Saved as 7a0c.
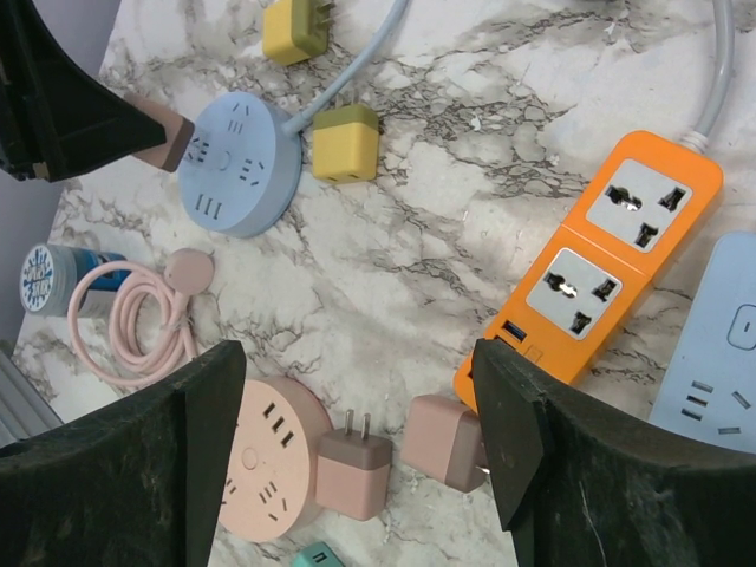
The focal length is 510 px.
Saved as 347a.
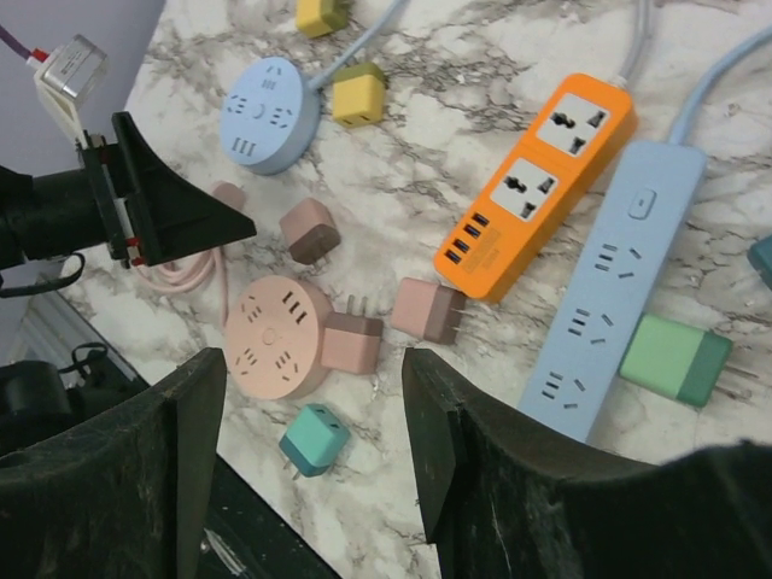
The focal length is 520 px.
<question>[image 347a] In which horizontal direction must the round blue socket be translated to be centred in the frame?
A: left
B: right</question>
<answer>B</answer>
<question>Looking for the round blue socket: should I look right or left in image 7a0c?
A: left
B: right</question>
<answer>A</answer>
